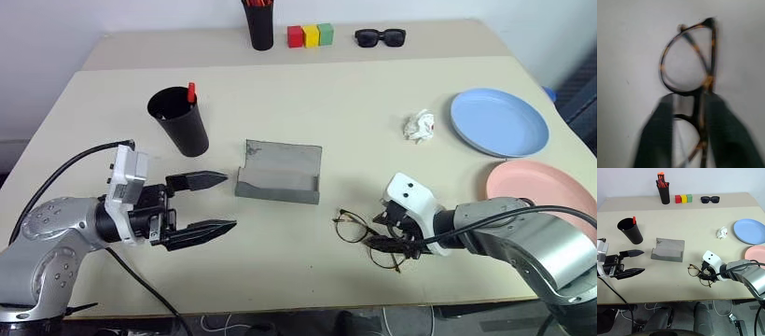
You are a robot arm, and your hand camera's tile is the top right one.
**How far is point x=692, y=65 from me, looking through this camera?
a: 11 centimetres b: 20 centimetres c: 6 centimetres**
a

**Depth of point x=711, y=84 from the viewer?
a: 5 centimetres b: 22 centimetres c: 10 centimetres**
c

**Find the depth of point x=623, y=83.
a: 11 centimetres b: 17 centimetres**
a

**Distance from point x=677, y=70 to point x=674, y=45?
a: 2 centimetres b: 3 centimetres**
a

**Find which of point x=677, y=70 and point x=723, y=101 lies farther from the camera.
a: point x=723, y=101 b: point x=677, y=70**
b

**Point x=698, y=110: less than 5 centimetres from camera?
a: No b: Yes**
a

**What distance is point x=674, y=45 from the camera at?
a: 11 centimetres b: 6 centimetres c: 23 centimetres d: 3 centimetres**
a

